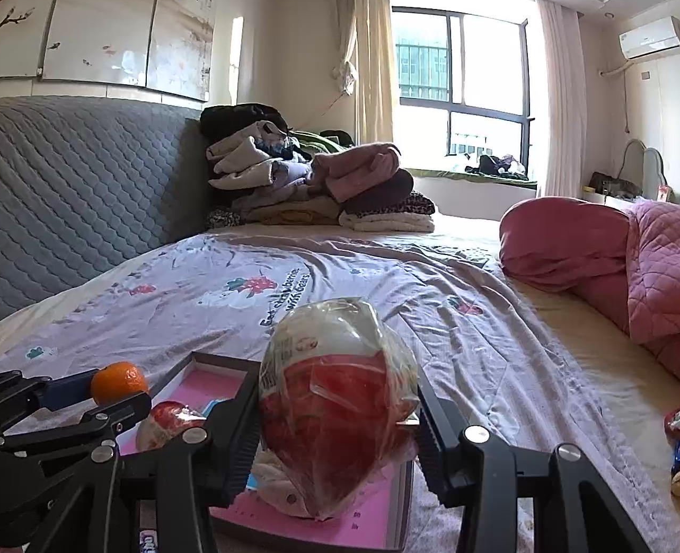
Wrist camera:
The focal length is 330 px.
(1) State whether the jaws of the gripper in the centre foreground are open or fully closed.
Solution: Open, with a wrapped item between them.
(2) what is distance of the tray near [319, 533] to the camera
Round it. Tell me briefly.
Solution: I'd estimate 0.2 m.
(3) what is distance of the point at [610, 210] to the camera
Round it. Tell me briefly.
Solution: That's 0.6 m.
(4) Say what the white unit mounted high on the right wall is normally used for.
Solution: It is an air conditioner, used to cool or heat the room.
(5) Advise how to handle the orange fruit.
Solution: Grip gently to avoid bruising it.
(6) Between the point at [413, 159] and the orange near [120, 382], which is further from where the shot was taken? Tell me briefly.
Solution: My answer is the point at [413, 159].
